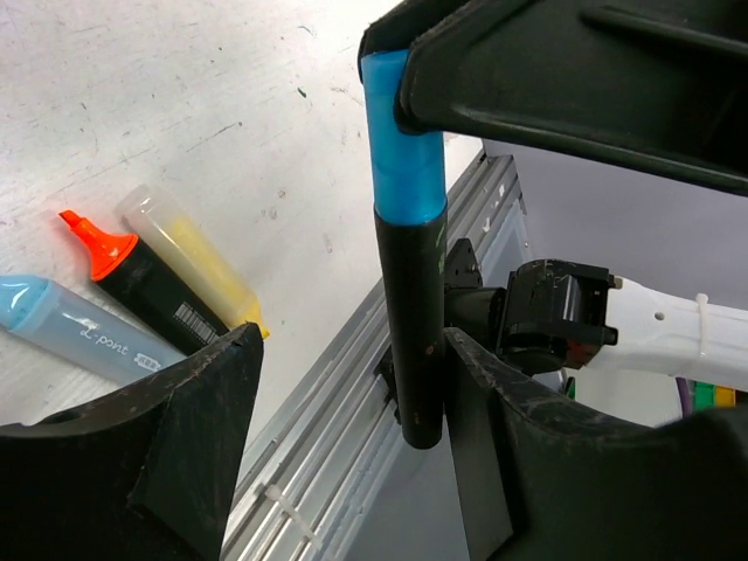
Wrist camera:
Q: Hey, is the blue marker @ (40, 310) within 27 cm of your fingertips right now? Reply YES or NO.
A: YES
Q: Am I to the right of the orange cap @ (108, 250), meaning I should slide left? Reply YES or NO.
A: YES
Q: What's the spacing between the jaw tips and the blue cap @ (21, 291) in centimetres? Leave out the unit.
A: 12.5
